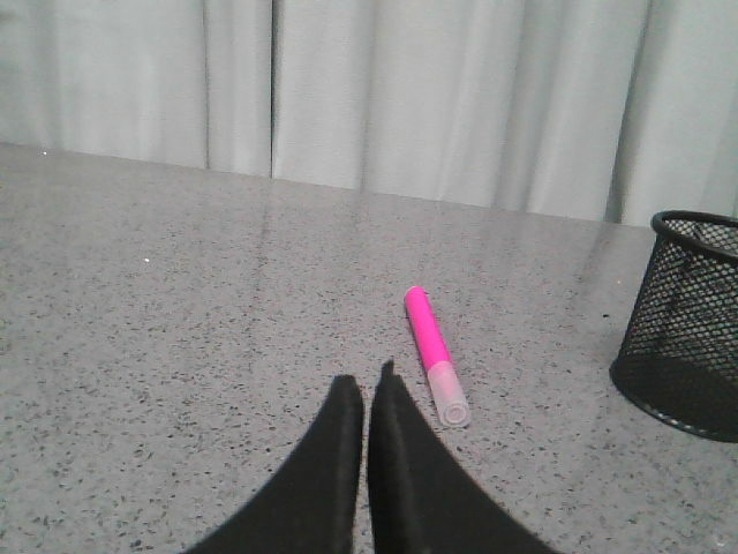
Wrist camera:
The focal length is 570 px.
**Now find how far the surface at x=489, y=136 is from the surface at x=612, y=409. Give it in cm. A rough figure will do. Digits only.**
39

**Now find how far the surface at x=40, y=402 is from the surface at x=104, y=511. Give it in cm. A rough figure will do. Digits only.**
7

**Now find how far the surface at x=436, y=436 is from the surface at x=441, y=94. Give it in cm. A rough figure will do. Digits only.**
58

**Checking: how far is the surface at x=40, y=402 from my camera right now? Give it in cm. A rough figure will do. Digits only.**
25

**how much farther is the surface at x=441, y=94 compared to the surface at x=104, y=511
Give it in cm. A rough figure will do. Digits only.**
43

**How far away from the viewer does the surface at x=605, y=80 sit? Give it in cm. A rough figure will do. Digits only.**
62

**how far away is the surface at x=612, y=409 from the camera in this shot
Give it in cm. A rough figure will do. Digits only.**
30

